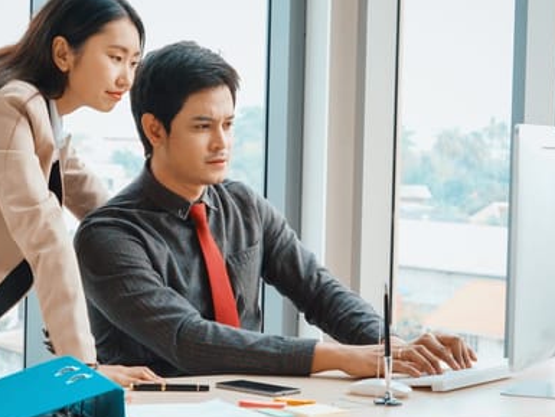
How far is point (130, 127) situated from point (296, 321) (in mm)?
871

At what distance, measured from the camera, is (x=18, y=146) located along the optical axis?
229 cm

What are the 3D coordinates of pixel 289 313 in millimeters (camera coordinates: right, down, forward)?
(37, 339, 3961)

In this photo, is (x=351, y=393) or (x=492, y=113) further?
(x=492, y=113)

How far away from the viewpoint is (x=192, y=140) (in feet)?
8.28

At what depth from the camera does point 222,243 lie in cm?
264

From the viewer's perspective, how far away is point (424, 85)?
150 inches

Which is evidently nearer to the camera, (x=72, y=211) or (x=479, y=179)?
(x=72, y=211)

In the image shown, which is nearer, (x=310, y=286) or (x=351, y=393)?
(x=351, y=393)

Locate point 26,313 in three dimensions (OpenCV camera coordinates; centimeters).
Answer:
(-70, 29, 342)

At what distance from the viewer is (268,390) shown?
2.10 m

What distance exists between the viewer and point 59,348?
218 cm

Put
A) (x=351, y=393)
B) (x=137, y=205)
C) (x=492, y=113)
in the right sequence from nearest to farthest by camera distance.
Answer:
(x=351, y=393) < (x=137, y=205) < (x=492, y=113)

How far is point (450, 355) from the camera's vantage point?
2.34 meters

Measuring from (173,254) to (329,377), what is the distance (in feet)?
1.46

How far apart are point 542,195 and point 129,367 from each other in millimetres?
848

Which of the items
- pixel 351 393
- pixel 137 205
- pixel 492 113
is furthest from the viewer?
pixel 492 113

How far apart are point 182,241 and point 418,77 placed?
149cm

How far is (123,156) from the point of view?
357 cm

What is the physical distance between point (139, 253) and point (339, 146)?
1.55 meters

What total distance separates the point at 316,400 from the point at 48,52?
3.06ft

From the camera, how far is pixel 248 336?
2.34m

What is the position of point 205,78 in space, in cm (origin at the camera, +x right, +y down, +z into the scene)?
(-15, -27, 255)
